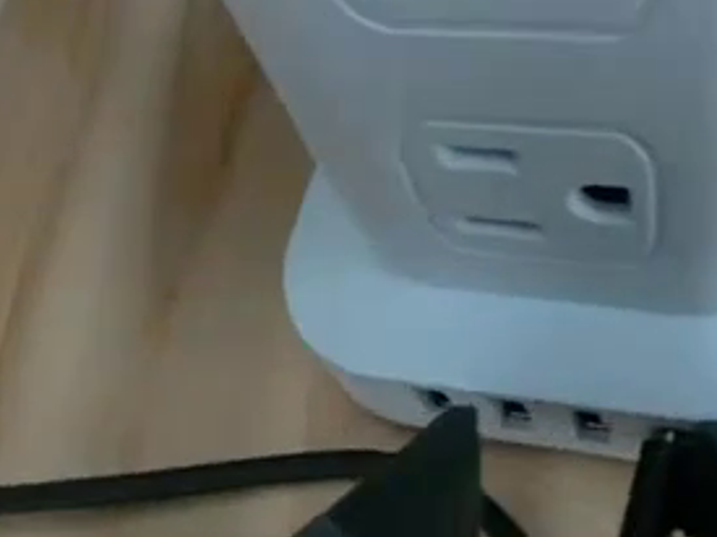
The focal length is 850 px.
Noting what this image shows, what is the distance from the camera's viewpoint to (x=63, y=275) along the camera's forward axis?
174mm

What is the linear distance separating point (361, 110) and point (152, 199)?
0.327 ft

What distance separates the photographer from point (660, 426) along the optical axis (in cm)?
10.0

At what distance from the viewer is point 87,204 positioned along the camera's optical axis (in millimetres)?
181

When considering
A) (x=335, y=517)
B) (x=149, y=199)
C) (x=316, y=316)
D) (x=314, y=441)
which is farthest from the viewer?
(x=149, y=199)

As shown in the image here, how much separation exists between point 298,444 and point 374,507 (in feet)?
0.223

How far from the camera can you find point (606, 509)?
0.394 ft

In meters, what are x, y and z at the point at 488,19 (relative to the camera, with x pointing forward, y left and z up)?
(0.071, -0.011, 0.021)

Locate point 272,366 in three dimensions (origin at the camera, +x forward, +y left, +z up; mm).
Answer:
(150, 14, -17)

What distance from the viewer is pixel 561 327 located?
0.104 meters

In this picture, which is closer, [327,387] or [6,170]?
[327,387]

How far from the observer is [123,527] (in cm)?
14.5

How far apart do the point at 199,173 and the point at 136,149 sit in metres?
0.017

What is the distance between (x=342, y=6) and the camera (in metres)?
0.075

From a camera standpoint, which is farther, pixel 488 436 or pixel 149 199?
pixel 149 199

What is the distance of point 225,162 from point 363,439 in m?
0.066

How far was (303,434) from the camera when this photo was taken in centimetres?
14.2

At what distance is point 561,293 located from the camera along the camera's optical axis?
0.103 meters

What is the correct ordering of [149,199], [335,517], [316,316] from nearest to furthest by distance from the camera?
[335,517], [316,316], [149,199]

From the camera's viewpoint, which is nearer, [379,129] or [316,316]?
[379,129]

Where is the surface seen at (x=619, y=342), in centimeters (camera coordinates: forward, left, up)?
(10.1, -3.2, -0.9)

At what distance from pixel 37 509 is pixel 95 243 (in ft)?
0.169

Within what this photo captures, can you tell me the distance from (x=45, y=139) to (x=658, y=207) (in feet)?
0.486
